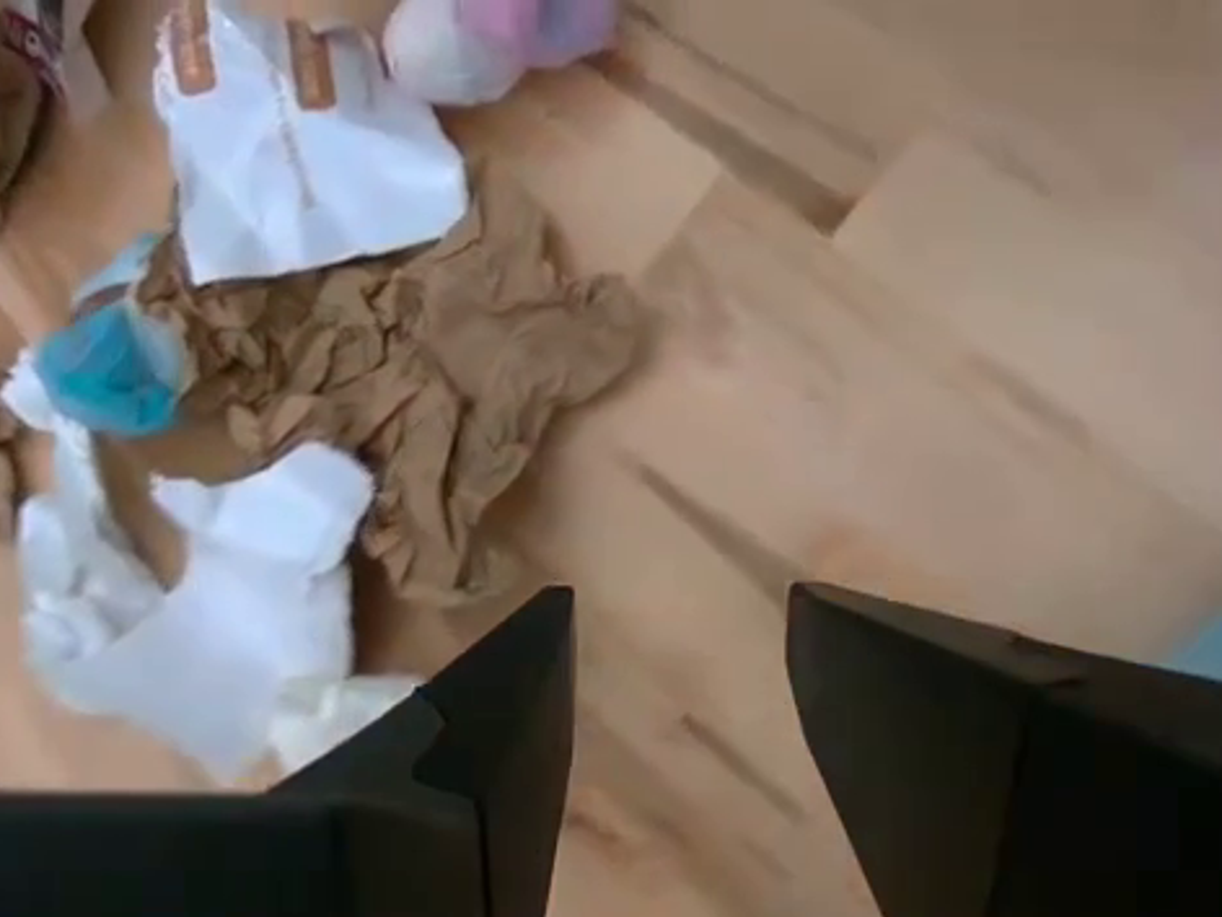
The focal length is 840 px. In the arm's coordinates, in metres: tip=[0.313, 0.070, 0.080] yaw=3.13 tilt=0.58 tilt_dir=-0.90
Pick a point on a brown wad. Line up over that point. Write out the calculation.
Brown wad: pixel (420, 366)
Where the gripper would land: (795, 582)
Error right in the picture ≈ -0.093 m
Error up in the picture ≈ 0.055 m
Picture right, in the arm's axes = (cos(yaw), sin(yaw)) = (cos(3.13), sin(3.13)) = (-1.000, 0.012)
Picture up, in the arm's axes = (-sin(yaw), cos(yaw)) = (-0.012, -1.000)
Move = error right × picture right + error up × picture up = -0.093 × (-1.000, 0.012) + 0.055 × (-0.012, -1.000) = (0.092, -0.056) m
Goal = tip + move = (0.313, 0.070) + (0.092, -0.056) = (0.405, 0.014) m
Distance to move = √(0.092² + (-0.056)²) = 0.108 m
Lined up before the move (within 0.02 m)? 0.108 ≥ 0.02, so no
